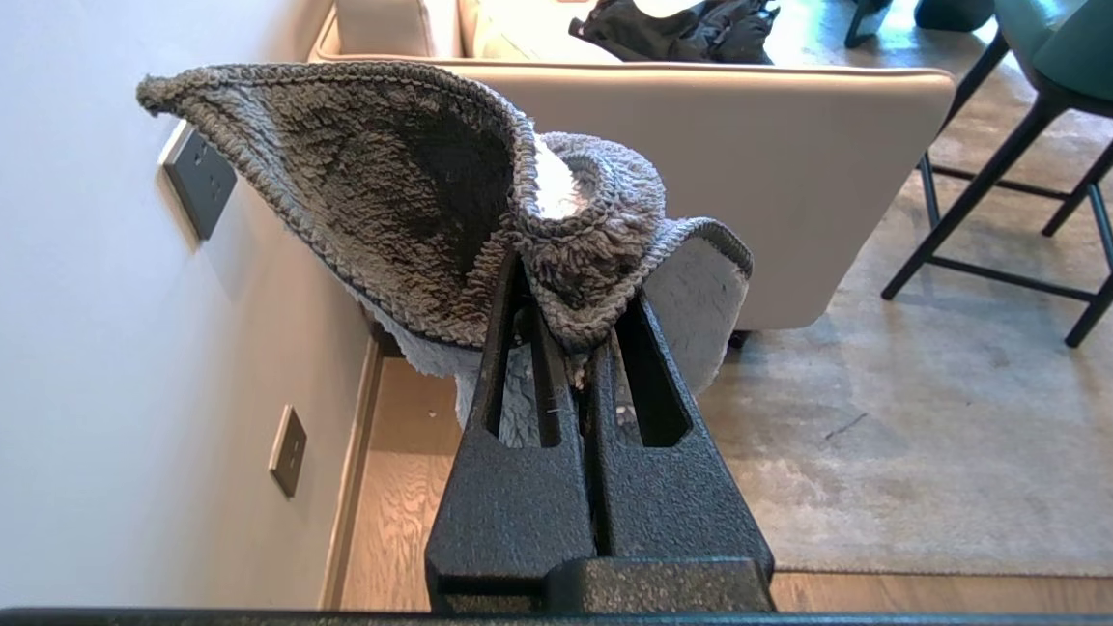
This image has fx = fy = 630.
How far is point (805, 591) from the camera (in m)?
1.022
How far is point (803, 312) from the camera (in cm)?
113.3
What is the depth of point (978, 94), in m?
1.949
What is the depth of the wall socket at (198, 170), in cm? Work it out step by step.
Actual span ≈ 8.2 cm
Edges: (177, 127), (221, 214)
Span in pixels = sqrt((221 - 177)^2 + (214 - 127)^2) = 97 px
Distance from the camera = focal length * actual span / span in pixels = 630 * 8.2 / 97 = 53.3 cm
